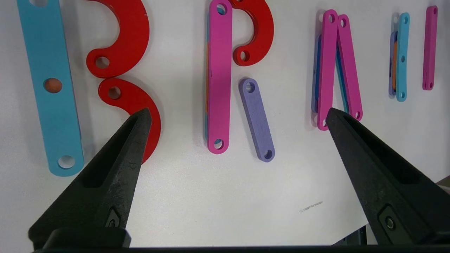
Query: Roughly how long would you say the purple plastic bar at x=249, y=89 is? Tell me briefly.
Result: About 87mm.
Query: The purple plastic bar at x=249, y=89 — depth? Tell me briefly.
Result: Roughly 217mm.
Query: Estimate the camera's range to the long pink bar at x=344, y=33. Tell me briefly.
Result: I'd estimate 253mm.
Query: how wide would u say the purple plastic bar at x=249, y=89 is
Tell me briefly.
Result: 19mm or so.
